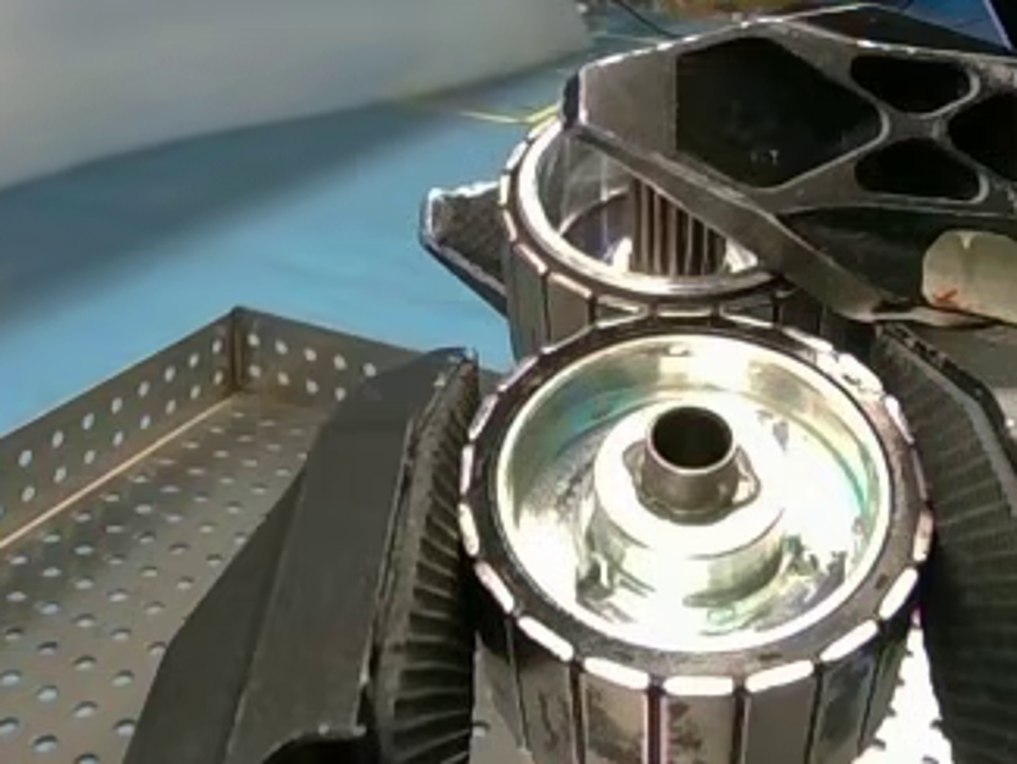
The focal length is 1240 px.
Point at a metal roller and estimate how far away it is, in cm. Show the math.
Pixel: (693, 505)
Opposite edges: (477, 573), (918, 573)
Size in the image = 918 - 477 = 441 px
Real size ≈ 2.8 cm
Depth = focal length * real size / size in the image = 1240 * 2.8 / 441 = 7.9 cm
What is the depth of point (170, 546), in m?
0.386
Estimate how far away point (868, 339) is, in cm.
9.9
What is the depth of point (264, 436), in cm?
45.0
